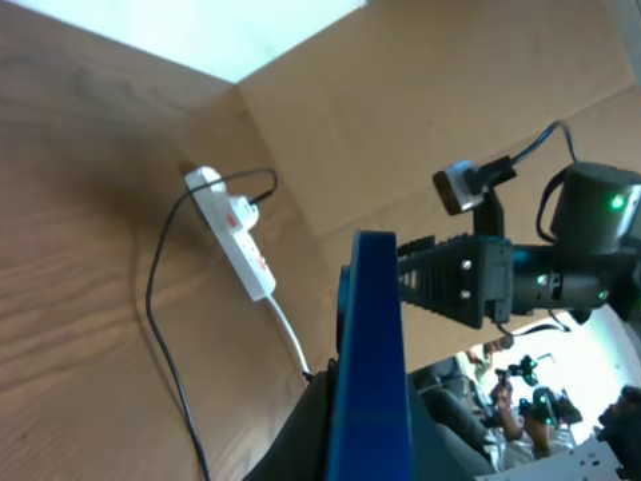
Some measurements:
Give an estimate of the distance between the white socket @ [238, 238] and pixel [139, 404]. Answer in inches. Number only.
11.5

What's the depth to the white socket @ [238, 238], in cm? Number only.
63.9

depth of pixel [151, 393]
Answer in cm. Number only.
40.6

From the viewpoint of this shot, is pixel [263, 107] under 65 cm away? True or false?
false

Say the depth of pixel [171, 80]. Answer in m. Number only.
0.742

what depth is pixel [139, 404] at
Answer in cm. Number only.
38.9

